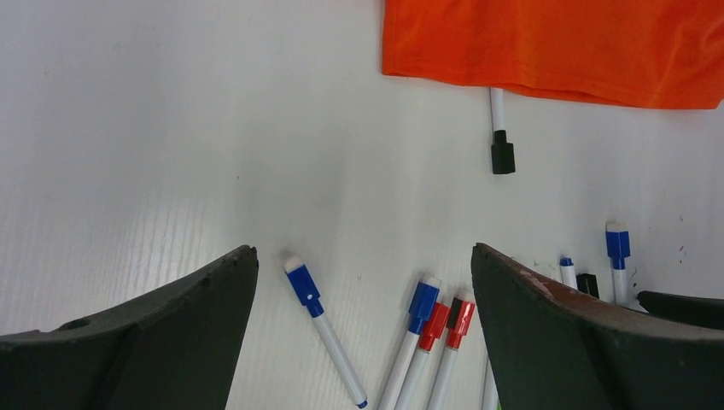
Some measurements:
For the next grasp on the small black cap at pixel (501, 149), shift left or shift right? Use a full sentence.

Measured against the claw, the small black cap at pixel (501, 149) lies right.

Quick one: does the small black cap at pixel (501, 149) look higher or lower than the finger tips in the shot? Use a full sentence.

In the shot, the small black cap at pixel (501, 149) appears higher than the finger tips.

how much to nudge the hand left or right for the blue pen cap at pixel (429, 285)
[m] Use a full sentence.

To be in line with the blue pen cap at pixel (429, 285), the fingertips should slide 0.045 m right.

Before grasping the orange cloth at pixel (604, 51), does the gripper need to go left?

No

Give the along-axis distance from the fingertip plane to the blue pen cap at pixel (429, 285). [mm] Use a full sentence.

Depth-wise, along the approach, the blue pen cap at pixel (429, 285) lies in front of the fingers by 40 mm.

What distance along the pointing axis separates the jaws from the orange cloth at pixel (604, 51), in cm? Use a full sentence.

Along the gripper's pointing direction, the orange cloth at pixel (604, 51) lies ahead of the fingertips by 21.5 cm.

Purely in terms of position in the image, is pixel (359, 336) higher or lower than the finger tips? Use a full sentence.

In the image, pixel (359, 336) appears lower than the finger tips.

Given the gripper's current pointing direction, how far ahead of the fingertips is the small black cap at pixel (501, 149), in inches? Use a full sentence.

The approach-axis offset between the TCP and the small black cap at pixel (501, 149) is 5.1 in.

